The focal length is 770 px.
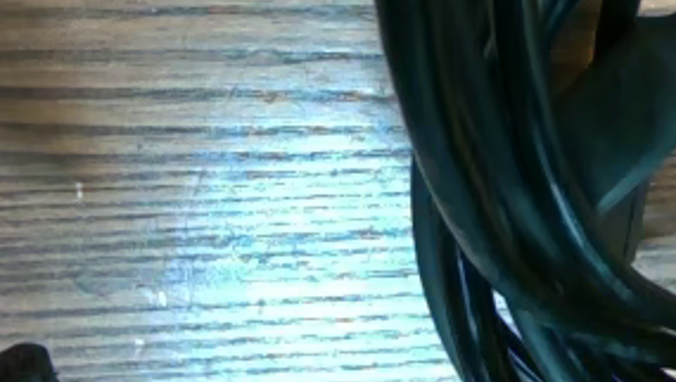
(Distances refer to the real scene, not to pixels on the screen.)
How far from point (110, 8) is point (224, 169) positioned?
28 millimetres

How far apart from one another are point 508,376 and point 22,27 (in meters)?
0.083

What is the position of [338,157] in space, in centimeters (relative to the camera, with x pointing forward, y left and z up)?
(11.7, 0.0, 0.5)

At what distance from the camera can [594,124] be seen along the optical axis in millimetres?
95

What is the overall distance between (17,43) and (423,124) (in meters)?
0.057

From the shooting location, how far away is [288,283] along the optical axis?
0.130 meters

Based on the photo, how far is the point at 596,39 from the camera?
9.9 centimetres

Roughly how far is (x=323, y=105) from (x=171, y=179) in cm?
2.6

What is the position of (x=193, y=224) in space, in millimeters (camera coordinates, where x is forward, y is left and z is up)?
(123, 22, -5)

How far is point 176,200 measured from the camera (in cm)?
12.1

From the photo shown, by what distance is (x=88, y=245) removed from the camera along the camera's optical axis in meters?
0.125

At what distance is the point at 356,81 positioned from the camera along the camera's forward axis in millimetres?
111

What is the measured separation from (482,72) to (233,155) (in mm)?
44

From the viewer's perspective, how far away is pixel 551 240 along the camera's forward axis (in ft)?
0.315

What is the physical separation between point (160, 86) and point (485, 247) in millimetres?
51

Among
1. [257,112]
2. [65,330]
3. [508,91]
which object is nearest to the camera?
[508,91]

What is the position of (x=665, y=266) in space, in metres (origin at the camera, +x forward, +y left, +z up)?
(0.130, -0.057, -0.013)

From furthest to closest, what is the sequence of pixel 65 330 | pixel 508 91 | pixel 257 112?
pixel 65 330
pixel 257 112
pixel 508 91

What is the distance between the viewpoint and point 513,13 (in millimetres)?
88

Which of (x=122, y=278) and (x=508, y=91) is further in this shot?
(x=122, y=278)

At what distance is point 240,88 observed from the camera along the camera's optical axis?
11.1 cm

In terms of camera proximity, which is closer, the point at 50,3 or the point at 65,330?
the point at 50,3

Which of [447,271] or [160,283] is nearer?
[447,271]
